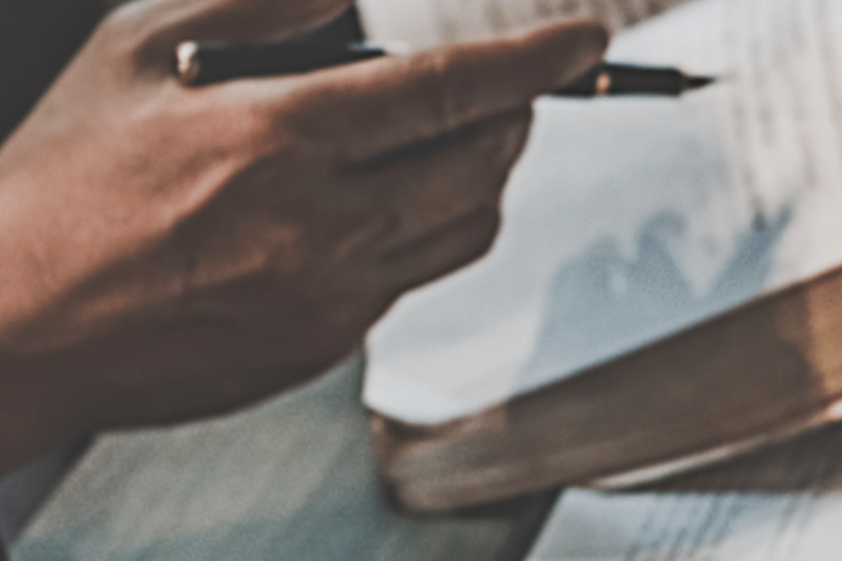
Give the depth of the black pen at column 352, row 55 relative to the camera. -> about 908 mm
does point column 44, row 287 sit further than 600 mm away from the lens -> yes
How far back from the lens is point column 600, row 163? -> about 965 mm
